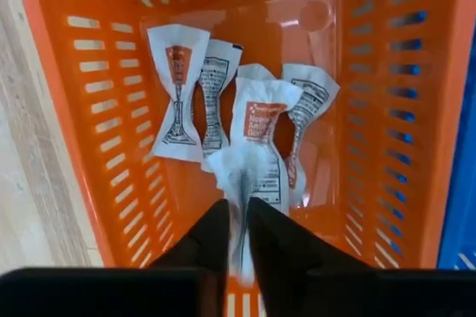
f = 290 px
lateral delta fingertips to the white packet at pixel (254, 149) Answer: Right 0.9 centimetres.
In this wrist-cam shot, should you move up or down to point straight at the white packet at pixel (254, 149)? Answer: Up.
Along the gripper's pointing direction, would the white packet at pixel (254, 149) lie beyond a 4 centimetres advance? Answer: No.
